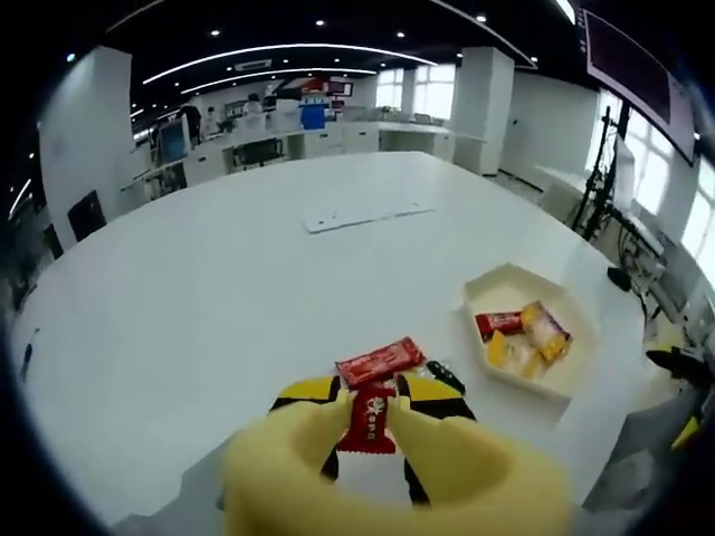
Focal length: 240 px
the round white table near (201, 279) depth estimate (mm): 306
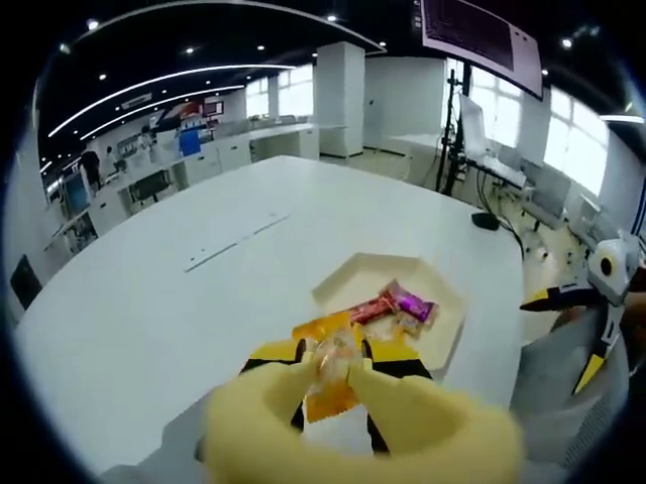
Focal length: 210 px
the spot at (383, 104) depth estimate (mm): 3903
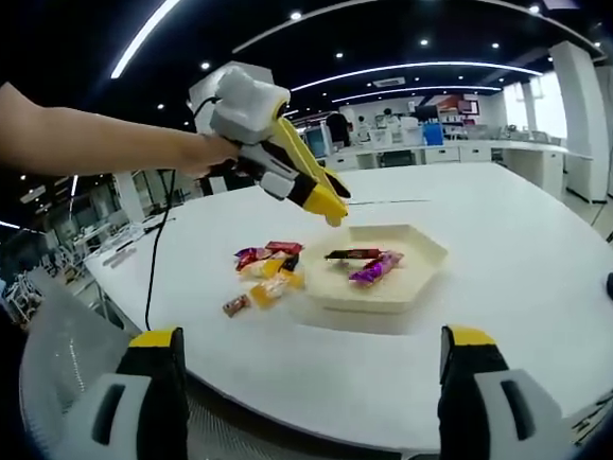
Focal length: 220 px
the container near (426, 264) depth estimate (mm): 284
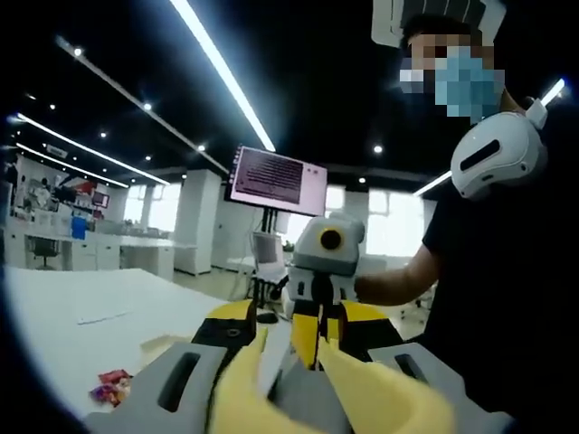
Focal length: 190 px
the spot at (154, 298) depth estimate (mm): 640
